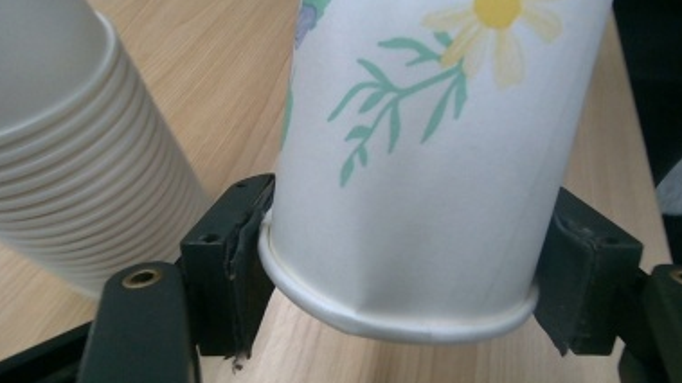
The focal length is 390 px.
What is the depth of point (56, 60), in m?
0.103
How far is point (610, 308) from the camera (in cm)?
7.2
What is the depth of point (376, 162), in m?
0.059
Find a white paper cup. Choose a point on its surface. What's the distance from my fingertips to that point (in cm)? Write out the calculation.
Where the fingertips would meet: pixel (403, 215), depth ≈ 11.2 cm
White paper cup: pixel (441, 76), depth ≈ 5.3 cm
Ahead = object depth - fingertip depth = 5.3 - 11.2 = -5.9 cm
Right of the fingertips ≈ 0.0 cm
Down from the fingertips ≈ -2.0 cm
Total distance = sqrt(ahead^2 + right^2 + down^2) = sqrt((-5.9)^2 + 0.0^2 + (-2.0)^2) = 6.2 cm
